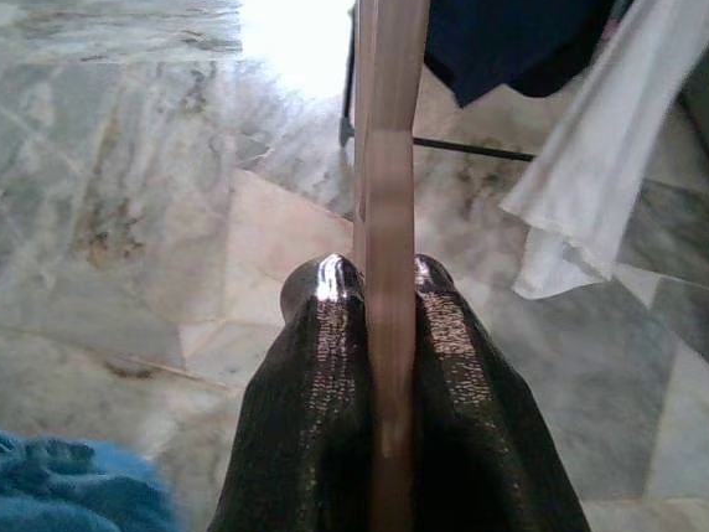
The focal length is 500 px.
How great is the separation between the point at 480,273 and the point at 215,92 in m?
0.813

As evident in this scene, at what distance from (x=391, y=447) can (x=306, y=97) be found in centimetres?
131.8

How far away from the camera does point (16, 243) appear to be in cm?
94.4

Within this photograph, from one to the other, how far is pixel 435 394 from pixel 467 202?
1081 mm

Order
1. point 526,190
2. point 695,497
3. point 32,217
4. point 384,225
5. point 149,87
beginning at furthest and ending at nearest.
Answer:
point 149,87 > point 32,217 > point 695,497 > point 526,190 > point 384,225

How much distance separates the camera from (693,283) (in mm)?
1026

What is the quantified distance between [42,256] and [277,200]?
46.0 centimetres

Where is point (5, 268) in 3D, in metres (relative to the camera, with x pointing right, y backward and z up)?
(-0.646, -0.912, -0.004)

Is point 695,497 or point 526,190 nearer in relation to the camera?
point 526,190

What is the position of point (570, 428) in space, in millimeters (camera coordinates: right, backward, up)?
(356, -831, -267)

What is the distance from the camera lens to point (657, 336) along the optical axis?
943 millimetres

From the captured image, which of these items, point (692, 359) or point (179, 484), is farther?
point (692, 359)

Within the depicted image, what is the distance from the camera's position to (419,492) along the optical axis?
0.063 metres

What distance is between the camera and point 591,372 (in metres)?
0.889

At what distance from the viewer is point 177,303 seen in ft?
2.938

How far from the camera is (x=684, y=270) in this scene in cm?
104.4

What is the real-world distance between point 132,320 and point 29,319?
0.583 feet

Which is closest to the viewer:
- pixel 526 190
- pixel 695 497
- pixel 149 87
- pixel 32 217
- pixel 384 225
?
pixel 384 225

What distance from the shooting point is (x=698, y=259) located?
3.499ft

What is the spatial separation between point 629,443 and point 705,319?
330 millimetres

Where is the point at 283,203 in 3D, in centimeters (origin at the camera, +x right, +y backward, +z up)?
(-15.1, -105.7, 13.1)

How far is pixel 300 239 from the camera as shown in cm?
100.2

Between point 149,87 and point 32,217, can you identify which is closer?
point 32,217
